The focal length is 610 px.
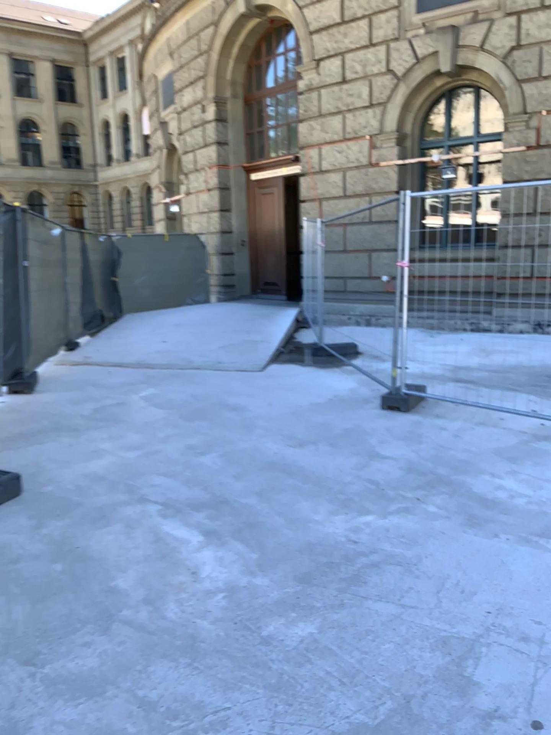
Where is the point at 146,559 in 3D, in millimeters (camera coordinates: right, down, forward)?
(-614, 917, 2895)

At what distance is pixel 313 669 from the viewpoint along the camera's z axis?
212cm

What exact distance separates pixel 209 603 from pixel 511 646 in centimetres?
117

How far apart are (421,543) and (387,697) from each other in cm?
114

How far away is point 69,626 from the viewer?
2381 mm

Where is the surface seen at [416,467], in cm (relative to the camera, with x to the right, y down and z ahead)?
(94, 69, 414)

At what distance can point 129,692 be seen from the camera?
202cm

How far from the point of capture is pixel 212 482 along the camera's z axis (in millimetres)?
3895

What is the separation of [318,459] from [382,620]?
77.2 inches

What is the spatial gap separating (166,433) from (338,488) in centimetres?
171

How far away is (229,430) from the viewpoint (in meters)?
5.00

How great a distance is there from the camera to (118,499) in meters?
3.62

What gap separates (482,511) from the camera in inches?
135

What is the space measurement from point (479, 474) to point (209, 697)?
2.57 meters

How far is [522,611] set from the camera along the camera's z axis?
96.3 inches

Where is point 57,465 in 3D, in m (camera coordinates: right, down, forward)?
(-1.51, 0.68, 4.22)

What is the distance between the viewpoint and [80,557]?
2928mm

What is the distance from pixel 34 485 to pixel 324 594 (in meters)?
2.15
